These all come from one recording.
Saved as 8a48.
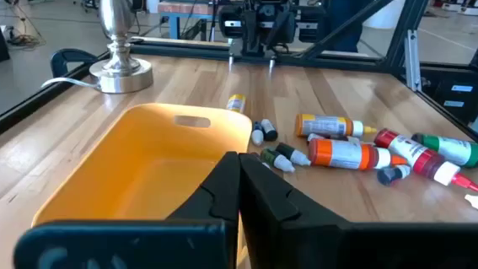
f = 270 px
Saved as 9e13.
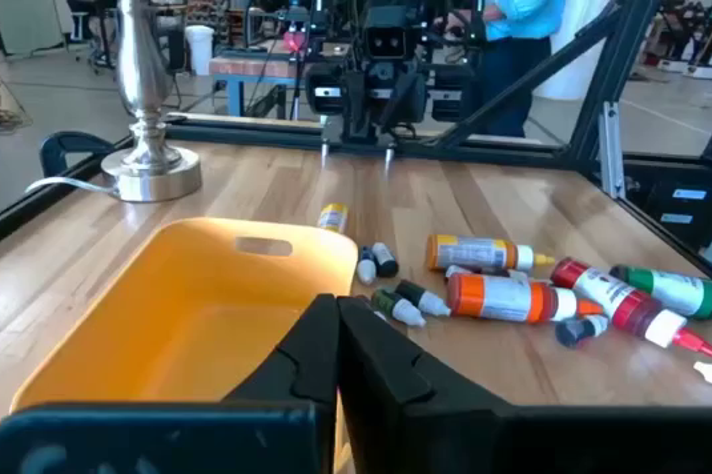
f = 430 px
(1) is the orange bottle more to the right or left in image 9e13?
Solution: Right.
